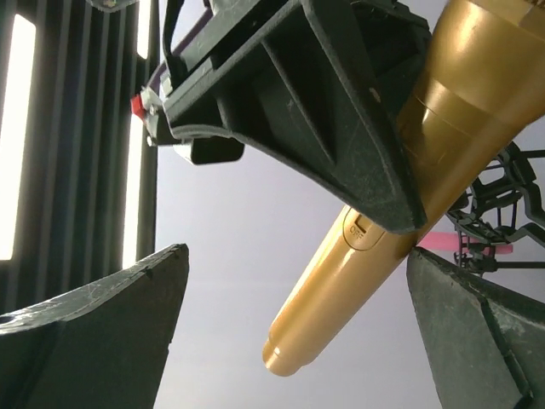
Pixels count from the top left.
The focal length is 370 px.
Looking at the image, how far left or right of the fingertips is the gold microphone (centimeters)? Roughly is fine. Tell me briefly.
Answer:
Should be 6 centimeters right.
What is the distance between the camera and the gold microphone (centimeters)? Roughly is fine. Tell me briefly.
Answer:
Looks like 9 centimeters.
